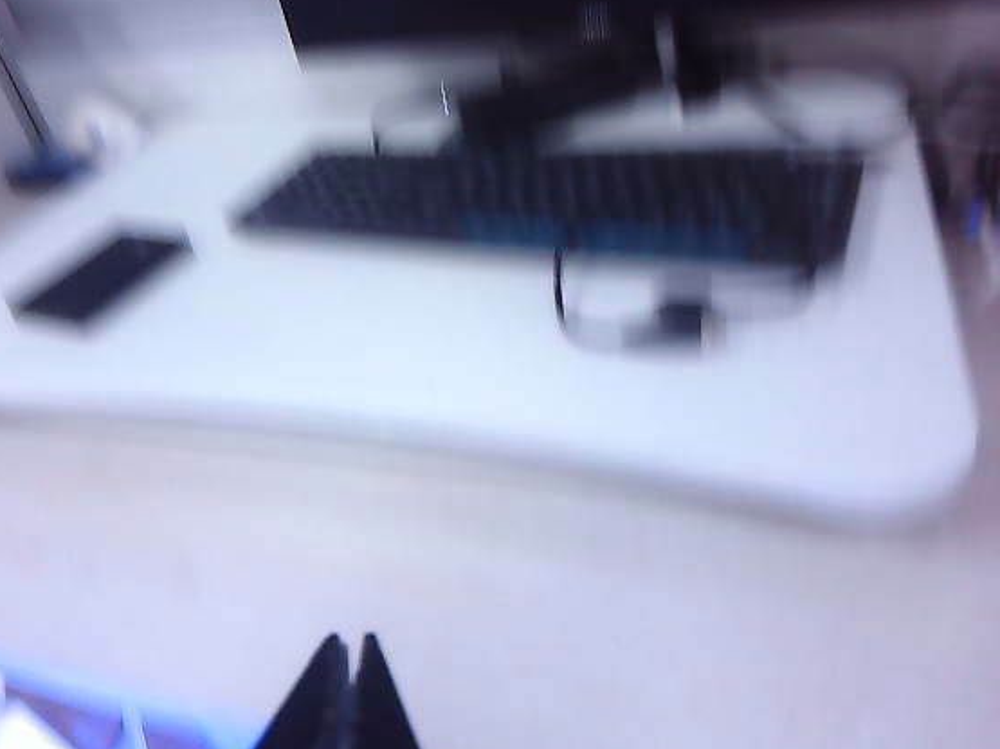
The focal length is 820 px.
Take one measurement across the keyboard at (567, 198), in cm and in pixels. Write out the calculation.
True size: about 42.2 cm
Opposite edges: (276, 184), (852, 212)
Size in pixels = sqrt((852 - 276)^2 + (212 - 184)^2) = 577 px
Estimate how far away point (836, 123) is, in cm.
59.9
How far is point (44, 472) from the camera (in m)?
0.55
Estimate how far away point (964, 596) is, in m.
0.35
